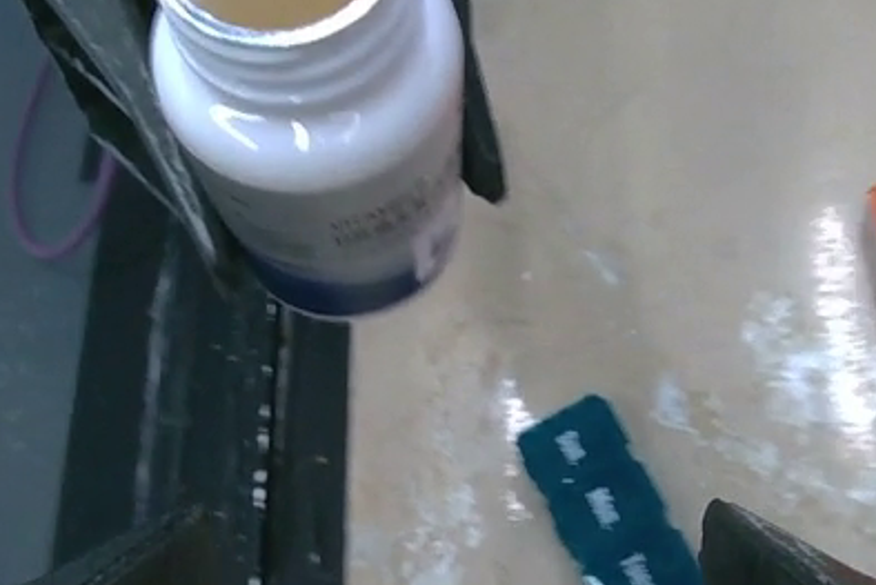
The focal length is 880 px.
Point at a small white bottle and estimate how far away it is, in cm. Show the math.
Pixel: (319, 125)
Endpoints: (158, 94), (461, 94)
Apparent span = 461 - 158 = 303 px
Physical span ≈ 4.8 cm
Distance = focal length * physical span / apparent span = 880 * 4.8 / 303 = 13.9 cm
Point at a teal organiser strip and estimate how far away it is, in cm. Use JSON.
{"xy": [639, 570], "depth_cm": 31.1}
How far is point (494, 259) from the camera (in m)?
0.398
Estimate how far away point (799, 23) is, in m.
0.387
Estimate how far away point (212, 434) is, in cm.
41.1
